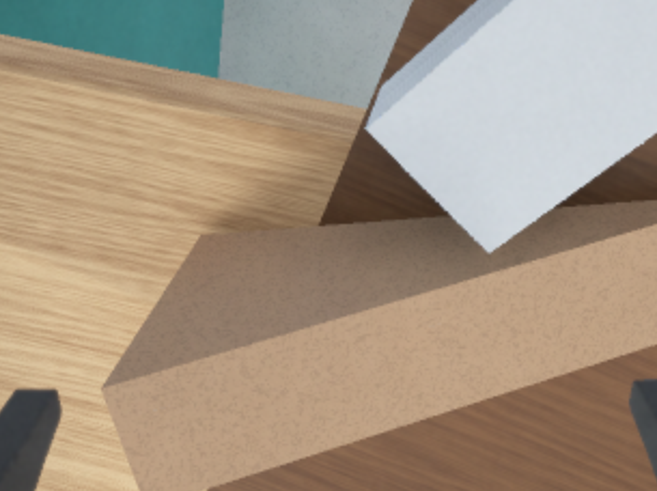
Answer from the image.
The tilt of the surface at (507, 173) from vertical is 90 degrees.
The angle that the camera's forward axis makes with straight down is 32 degrees.
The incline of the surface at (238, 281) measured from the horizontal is 90 degrees.
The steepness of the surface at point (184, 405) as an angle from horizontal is 24 degrees.
